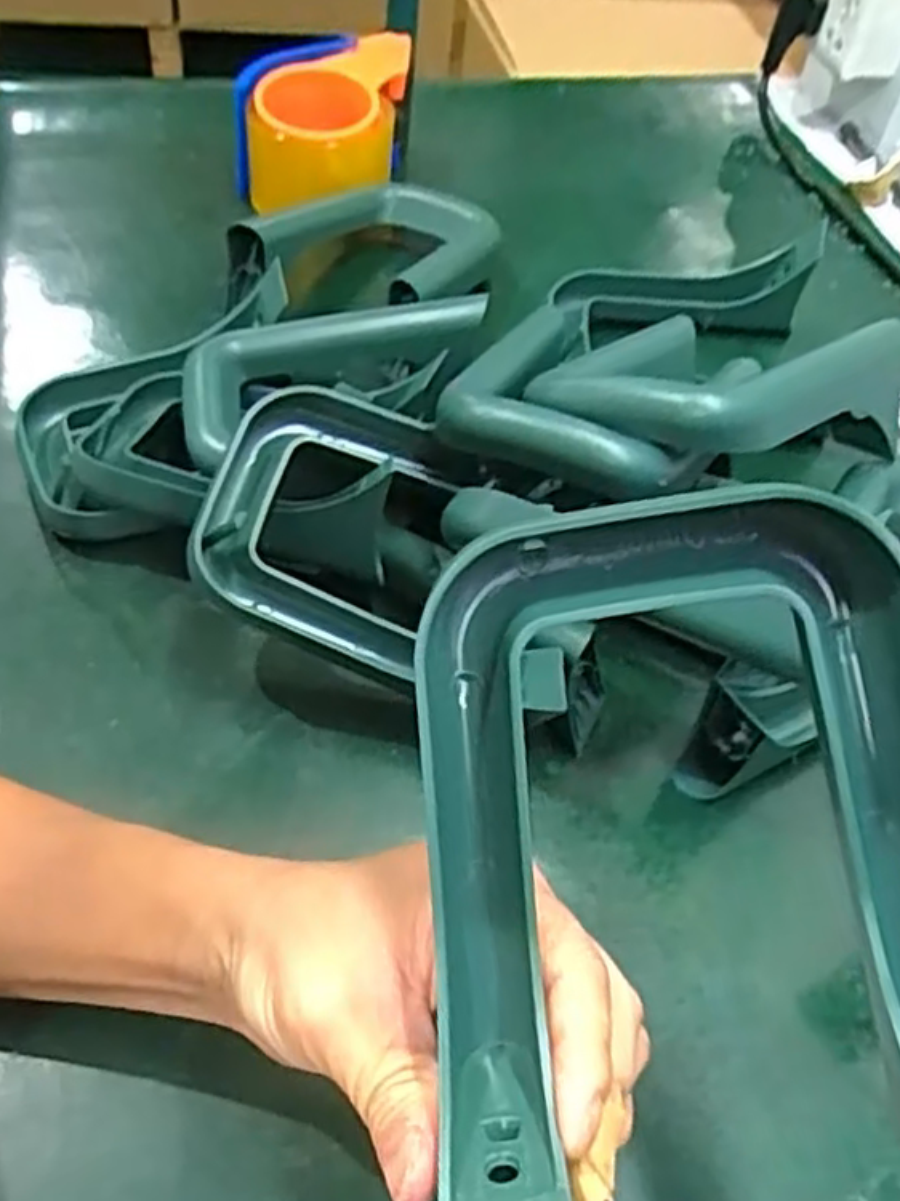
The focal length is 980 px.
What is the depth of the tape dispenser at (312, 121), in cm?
65.5
